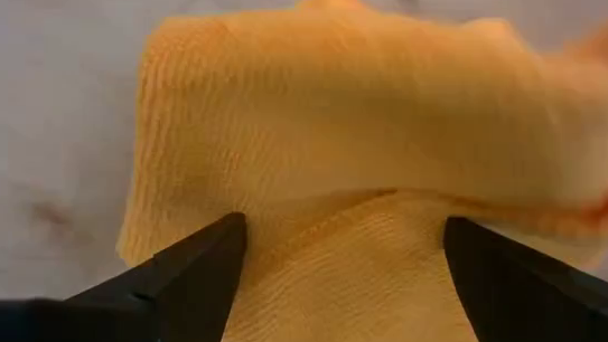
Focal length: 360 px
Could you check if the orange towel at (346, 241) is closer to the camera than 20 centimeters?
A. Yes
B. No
A.

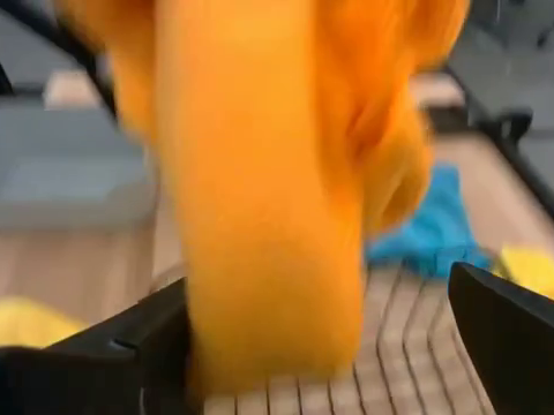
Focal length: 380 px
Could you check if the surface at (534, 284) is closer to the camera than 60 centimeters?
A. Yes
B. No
A.

